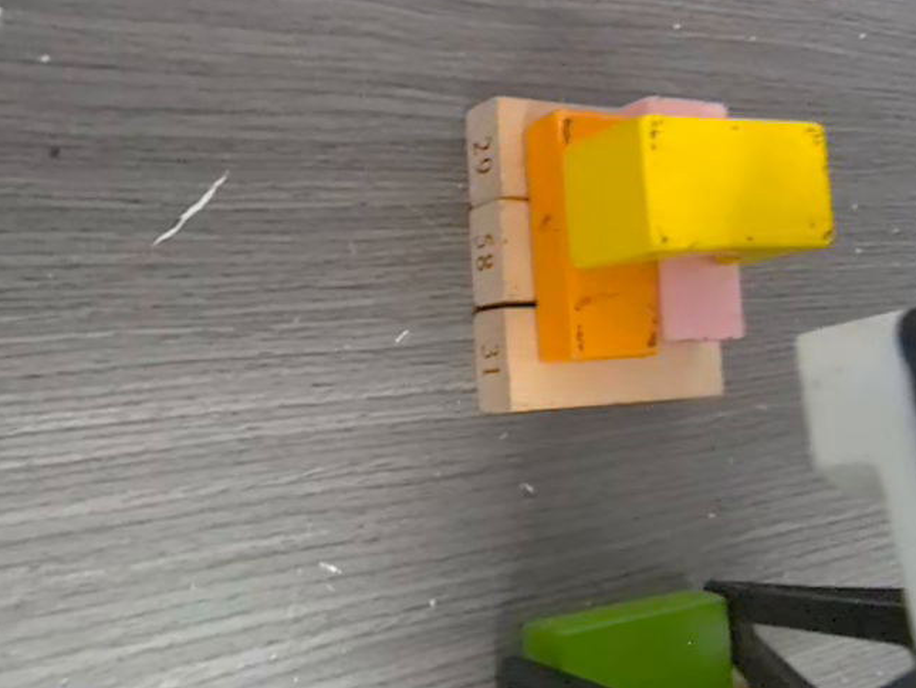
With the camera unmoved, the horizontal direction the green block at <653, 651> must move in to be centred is left.
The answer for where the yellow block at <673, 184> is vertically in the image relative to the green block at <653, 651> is up.
